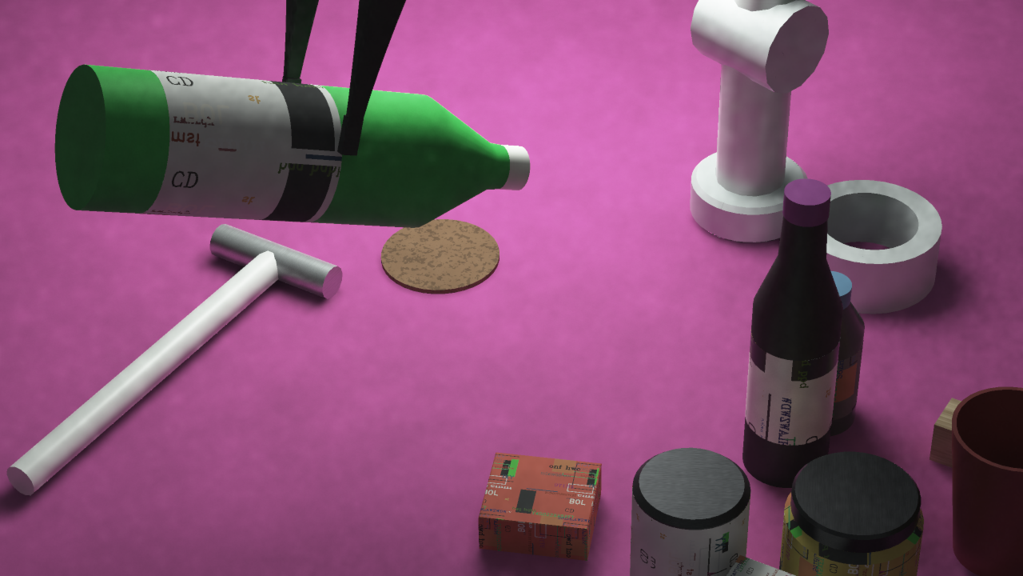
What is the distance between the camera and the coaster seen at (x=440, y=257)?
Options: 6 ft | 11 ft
6 ft
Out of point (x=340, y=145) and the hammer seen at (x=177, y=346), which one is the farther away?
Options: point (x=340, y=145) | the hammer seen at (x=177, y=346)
the hammer seen at (x=177, y=346)
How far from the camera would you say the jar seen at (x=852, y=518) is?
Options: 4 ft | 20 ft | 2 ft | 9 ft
4 ft
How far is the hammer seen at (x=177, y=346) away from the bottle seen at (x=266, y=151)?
1 ft.
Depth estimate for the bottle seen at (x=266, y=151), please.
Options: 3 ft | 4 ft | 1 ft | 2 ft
4 ft
